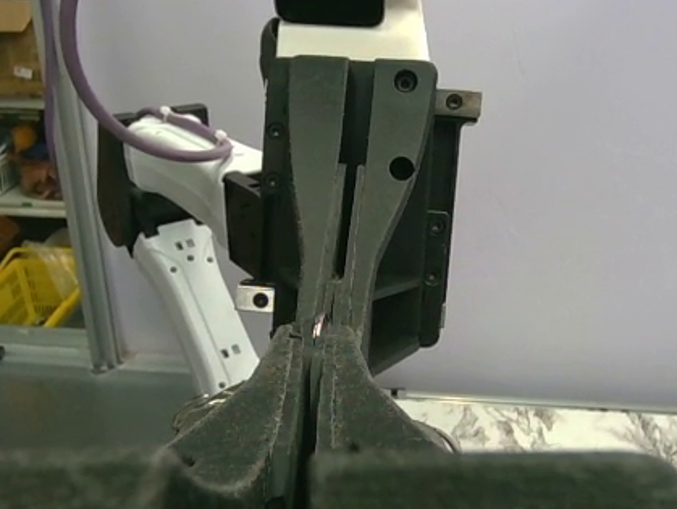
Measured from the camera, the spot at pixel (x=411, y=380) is 83.7 cm away.
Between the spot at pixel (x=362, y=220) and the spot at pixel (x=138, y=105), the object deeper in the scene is the spot at pixel (x=138, y=105).
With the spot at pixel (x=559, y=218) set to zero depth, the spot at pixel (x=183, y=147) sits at -26.7 cm.
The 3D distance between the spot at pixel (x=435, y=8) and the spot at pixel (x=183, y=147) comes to 32.4 cm.
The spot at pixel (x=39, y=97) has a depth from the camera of 207.6 cm.
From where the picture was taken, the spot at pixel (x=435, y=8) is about 63.9 cm away.
